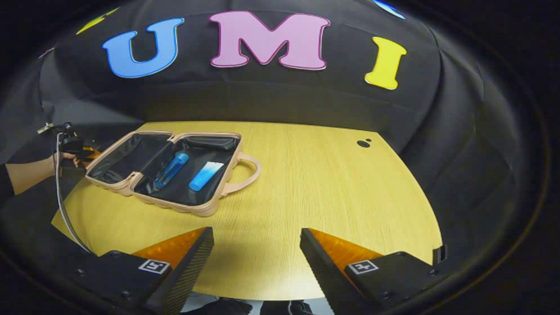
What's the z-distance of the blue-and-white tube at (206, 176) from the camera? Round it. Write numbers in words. Forty-one centimetres.
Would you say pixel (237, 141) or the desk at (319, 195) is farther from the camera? Pixel (237, 141).
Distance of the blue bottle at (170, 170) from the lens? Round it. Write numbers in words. Forty centimetres.
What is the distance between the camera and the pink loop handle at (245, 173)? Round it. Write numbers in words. Forty-five centimetres.
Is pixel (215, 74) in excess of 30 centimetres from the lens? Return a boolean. True
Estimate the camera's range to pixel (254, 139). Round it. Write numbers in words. Fifty-nine centimetres.
